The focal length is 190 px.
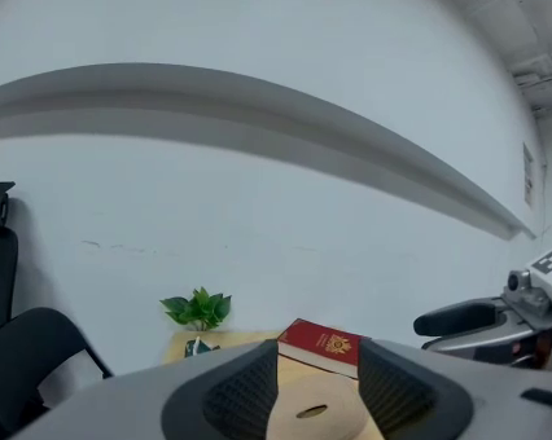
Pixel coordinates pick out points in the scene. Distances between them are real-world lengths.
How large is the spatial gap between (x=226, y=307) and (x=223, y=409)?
616 millimetres

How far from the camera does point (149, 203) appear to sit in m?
0.598

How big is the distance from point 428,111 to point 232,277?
0.978 m

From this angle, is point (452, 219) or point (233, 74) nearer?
point (233, 74)

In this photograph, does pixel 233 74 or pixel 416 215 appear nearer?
pixel 233 74

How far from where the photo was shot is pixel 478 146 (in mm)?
671

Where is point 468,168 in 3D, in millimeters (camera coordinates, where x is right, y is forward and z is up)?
(885, 644, 281)

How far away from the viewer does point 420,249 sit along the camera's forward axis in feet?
2.533

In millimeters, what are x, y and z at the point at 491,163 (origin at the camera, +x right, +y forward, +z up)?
(1211, 701, 386)

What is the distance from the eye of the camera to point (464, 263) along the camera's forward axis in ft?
2.791

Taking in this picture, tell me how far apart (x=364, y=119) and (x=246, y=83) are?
1.201 feet

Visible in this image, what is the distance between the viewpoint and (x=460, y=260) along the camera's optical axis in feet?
2.761

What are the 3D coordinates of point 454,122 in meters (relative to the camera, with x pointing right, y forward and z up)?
(0.781, 0.629, 0.491)

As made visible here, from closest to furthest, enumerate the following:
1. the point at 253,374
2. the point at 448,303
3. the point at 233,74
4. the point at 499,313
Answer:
the point at 253,374, the point at 499,313, the point at 233,74, the point at 448,303

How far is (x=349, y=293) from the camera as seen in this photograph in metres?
0.705

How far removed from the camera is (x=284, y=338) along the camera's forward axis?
53.6 centimetres

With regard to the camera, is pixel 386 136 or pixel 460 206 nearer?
pixel 386 136

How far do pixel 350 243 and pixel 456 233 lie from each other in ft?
2.511

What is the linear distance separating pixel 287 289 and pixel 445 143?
0.886m

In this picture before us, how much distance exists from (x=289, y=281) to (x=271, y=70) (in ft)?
2.157

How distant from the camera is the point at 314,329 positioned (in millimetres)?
600

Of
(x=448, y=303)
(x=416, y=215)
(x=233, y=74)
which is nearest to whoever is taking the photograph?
(x=233, y=74)

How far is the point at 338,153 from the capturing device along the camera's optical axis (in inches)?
27.36
